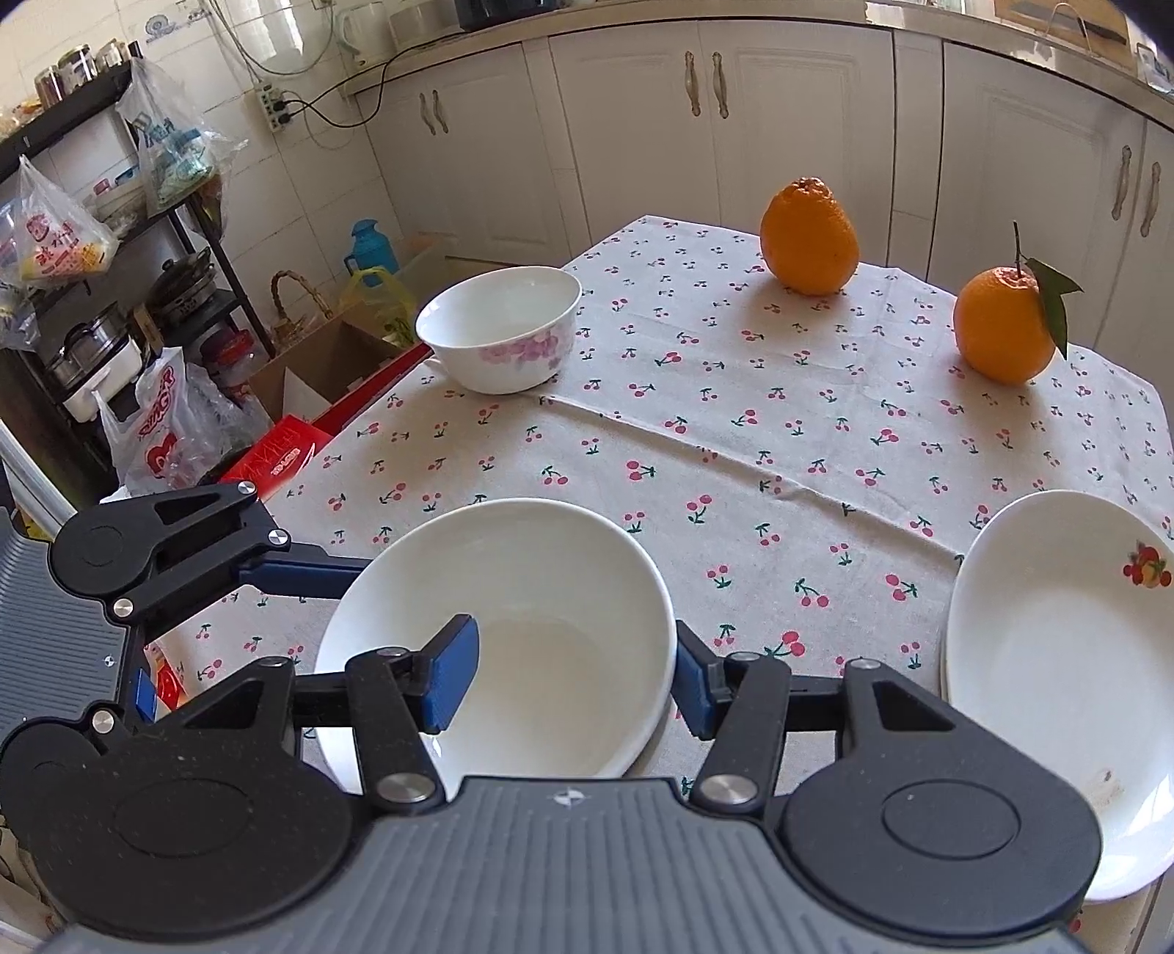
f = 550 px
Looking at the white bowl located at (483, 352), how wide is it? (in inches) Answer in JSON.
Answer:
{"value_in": 3.5}
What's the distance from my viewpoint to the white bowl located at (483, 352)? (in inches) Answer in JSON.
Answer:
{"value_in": 12.1}
